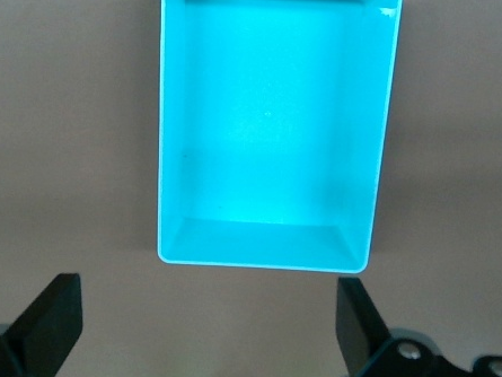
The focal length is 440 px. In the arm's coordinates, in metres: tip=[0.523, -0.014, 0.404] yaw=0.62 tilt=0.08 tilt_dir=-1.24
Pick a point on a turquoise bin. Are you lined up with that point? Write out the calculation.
Turquoise bin: pixel (278, 62)
Spot straight below the gripper: (237, 115)
Offset right in the image ≈ 0.051 m
Offset up in the image ≈ 0.065 m
Image right, in the arm's axes = (cos(yaw), sin(yaw)) = (cos(0.62), sin(0.62)) = (0.814, 0.581)
Image up, in the arm's axes = (-sin(yaw), cos(yaw)) = (-0.581, 0.814)
Move = offset right × image right + offset up × image up = 0.051 × (0.814, 0.581) + 0.065 × (-0.581, 0.814) = (0.004, 0.083) m
Goal = tip + move = (0.523, -0.014) + (0.004, 0.083) = (0.527, 0.069) m
Length of the move = √(0.004² + 0.083²) = 0.083 m
Lined up (within 0.02 m)? 0.083 ≥ 0.02, so no
